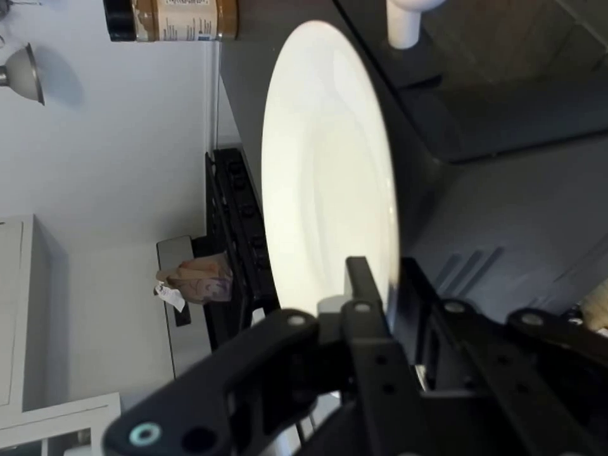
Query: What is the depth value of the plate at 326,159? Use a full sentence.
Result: In this image, the depth of the plate at 326,159 is roughly 9.0 in.
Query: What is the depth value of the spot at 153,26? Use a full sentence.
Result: In this image, the depth of the spot at 153,26 is roughly 14.1 in.
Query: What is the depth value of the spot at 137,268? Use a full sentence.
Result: In this image, the depth of the spot at 137,268 is roughly 84.9 in.
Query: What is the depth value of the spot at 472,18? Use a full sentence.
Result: In this image, the depth of the spot at 472,18 is roughly 8.1 in.
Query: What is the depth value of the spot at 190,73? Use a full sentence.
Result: In this image, the depth of the spot at 190,73 is roughly 67.3 in.
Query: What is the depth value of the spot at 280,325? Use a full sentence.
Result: In this image, the depth of the spot at 280,325 is roughly 4.6 in.
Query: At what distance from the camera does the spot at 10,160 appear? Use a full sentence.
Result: Relative to the camera, the spot at 10,160 sits at a depth of 67.7 in.
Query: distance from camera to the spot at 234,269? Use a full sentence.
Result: In camera coordinates, the spot at 234,269 has a depth of 62.2 in.
